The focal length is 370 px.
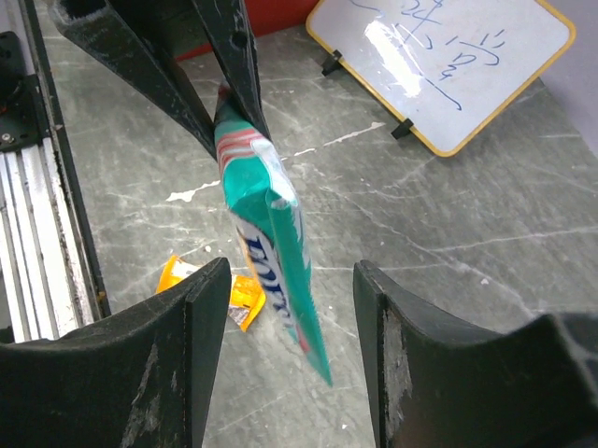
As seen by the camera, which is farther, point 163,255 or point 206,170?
point 206,170

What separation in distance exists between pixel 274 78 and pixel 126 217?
0.292 meters

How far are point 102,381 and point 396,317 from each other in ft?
0.204

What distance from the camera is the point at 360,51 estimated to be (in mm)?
526

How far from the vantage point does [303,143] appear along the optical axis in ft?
1.721

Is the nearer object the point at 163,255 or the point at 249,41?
the point at 249,41

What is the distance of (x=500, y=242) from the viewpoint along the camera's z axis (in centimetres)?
49.3

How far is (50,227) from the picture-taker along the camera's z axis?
1.547 ft

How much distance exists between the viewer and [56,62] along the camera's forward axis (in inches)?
21.67

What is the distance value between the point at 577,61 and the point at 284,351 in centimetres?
57.8

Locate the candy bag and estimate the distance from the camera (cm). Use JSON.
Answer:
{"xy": [271, 224], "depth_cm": 15.2}

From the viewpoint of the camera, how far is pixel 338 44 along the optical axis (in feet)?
1.759

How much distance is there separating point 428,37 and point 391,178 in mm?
195

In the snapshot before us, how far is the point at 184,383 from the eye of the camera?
0.090 metres

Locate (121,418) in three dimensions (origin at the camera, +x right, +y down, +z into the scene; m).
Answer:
(-0.032, 0.034, 0.063)

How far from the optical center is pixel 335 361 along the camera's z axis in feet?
1.432

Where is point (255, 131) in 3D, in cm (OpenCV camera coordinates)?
(-2.7, -4.9, 20.0)

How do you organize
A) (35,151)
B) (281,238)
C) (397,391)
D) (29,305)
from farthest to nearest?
1. (35,151)
2. (29,305)
3. (281,238)
4. (397,391)
